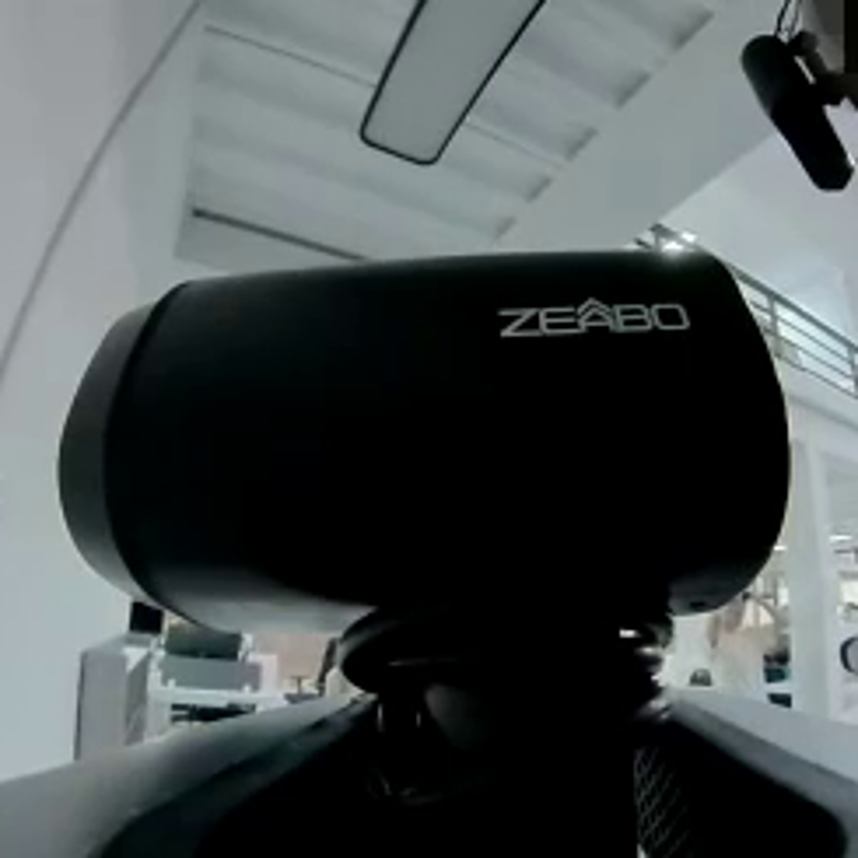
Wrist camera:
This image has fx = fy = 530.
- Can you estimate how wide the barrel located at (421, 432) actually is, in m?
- 0.066 m.
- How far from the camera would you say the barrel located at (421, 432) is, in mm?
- 90 mm.
